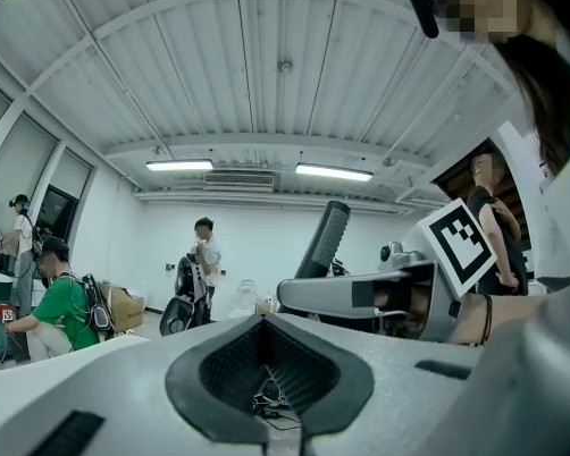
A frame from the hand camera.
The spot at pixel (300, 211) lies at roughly 371cm from the camera.
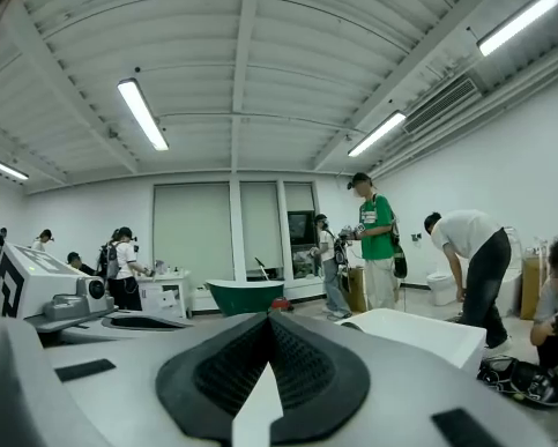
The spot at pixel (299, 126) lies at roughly 258cm from the camera.
